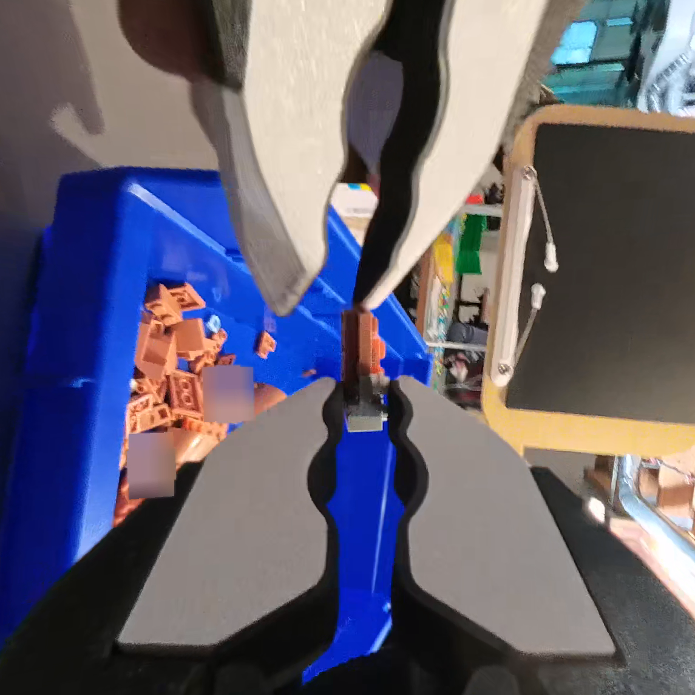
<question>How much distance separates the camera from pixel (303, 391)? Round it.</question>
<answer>12 cm</answer>
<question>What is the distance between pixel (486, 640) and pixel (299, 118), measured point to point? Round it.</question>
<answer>10 cm</answer>
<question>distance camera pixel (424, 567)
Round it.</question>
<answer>7 cm</answer>
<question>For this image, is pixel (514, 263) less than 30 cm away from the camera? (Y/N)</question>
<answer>N</answer>
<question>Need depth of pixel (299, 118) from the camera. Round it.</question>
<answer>10 cm</answer>
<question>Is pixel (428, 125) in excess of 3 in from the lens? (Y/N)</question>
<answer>Y</answer>
